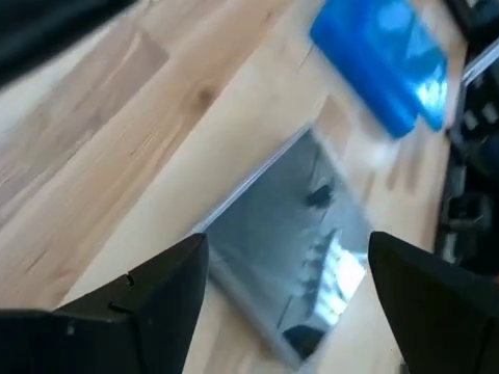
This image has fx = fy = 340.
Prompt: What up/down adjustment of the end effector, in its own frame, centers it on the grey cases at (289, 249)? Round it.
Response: down by 8 centimetres

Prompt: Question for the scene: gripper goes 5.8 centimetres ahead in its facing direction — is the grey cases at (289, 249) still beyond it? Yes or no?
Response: yes

